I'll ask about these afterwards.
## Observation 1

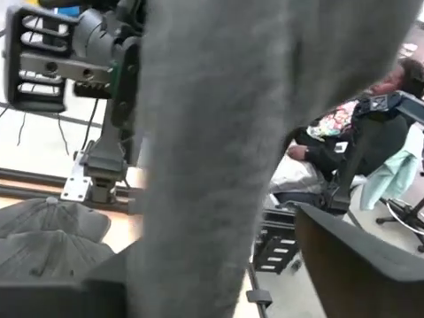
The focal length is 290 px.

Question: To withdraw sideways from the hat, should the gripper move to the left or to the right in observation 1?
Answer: right

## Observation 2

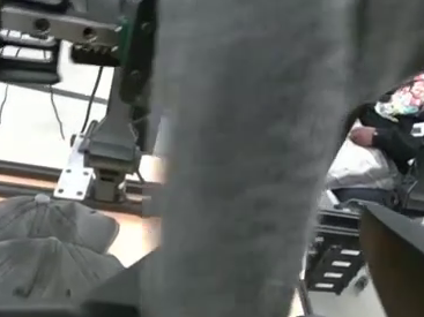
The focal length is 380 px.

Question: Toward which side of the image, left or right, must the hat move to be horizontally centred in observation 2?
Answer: right

